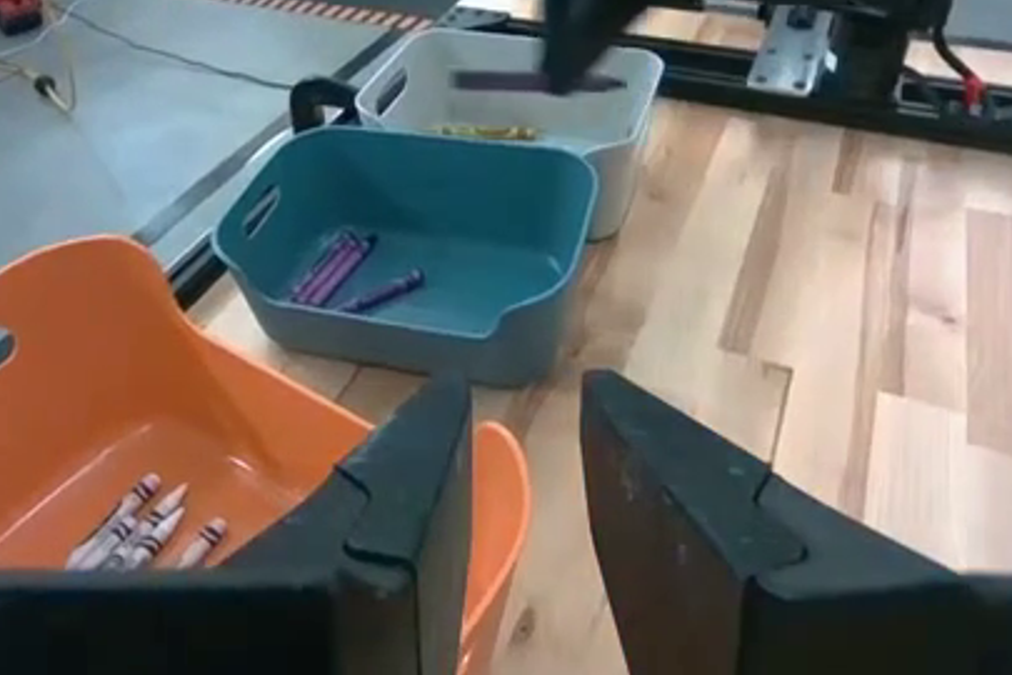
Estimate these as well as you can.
Taking its longest dimension, the teal bin measures about 8.6 inches.
In this image, the depth of the teal bin is roughly 20.9 inches.
The range from the camera to the purple crayon seen at (411, 281) is 20.4 inches.
